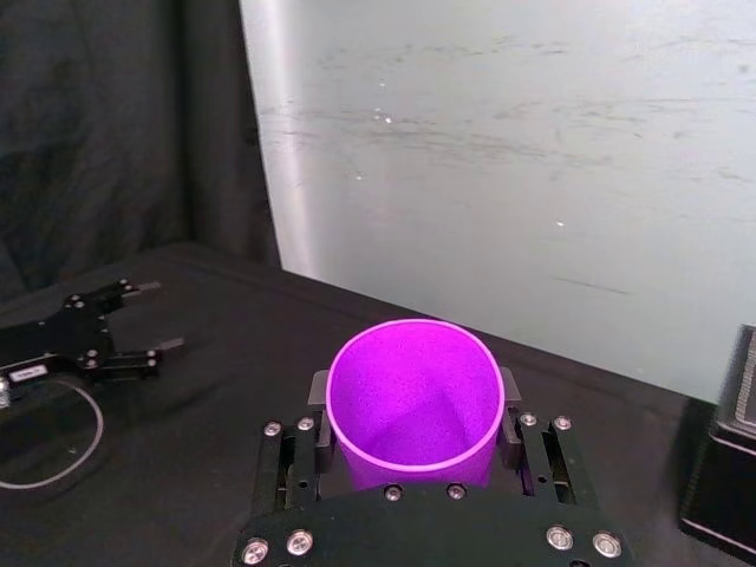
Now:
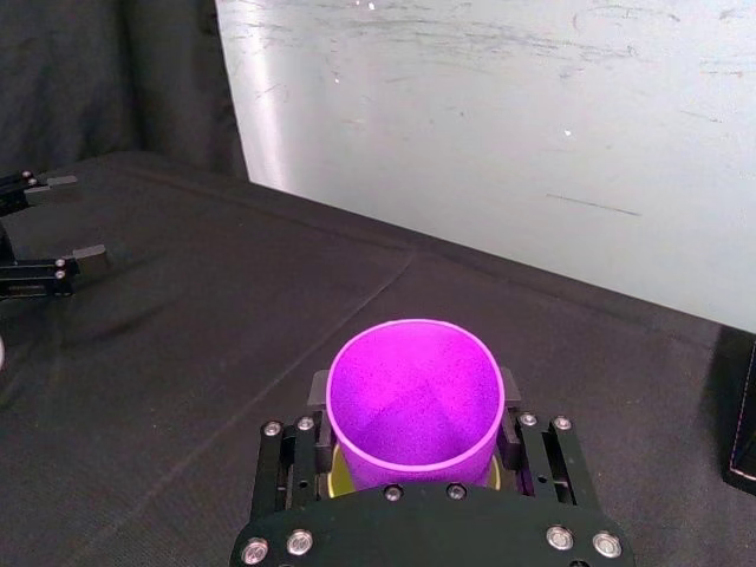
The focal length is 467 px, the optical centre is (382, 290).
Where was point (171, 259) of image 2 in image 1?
[222, 341]
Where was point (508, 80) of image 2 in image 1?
[506, 181]
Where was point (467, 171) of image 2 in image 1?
[475, 255]
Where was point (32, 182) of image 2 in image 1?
[128, 288]
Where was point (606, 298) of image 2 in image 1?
[591, 373]
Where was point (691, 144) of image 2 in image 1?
[666, 235]
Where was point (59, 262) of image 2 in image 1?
[150, 353]
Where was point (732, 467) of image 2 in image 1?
[683, 516]
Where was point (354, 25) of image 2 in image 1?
[374, 135]
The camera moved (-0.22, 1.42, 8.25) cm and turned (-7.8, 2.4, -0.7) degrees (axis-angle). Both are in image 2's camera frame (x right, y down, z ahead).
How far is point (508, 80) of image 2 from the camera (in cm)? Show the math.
Match in image 1: (506, 181)
Lens distortion: small
Without the rotation = (506, 181) rotated by (7.8, -2.4, 0.7) degrees = (492, 114)
Shift in y = 114 - 80 = 34 px
Pixels from centre = 114 - 290 = -176 px
Depth = (focal length · move down - pixels from centre · move ahead) / shift = (467 · 1.42 - (-176) · 8.25) / 34 = (663.14 - (-1452)) / 34 = 2115.14 / 34 = 62.2 cm
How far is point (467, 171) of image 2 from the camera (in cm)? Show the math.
Match in image 1: (475, 255)
Lens distortion: small
Without the rotation = (475, 255) rotated by (7.8, -2.4, 0.7) degrees = (457, 192)
Shift in y = 192 - 171 = 21 px
Pixels from centre = 192 - 290 = -98 px
Depth = (focal length · move down - pixels from centre · move ahead) / shift = (467 · 1.42 - (-98) · 8.25) / 21 = (663.14 - (-808.5)) / 21 = 1471.64 / 21 = 70.1 cm
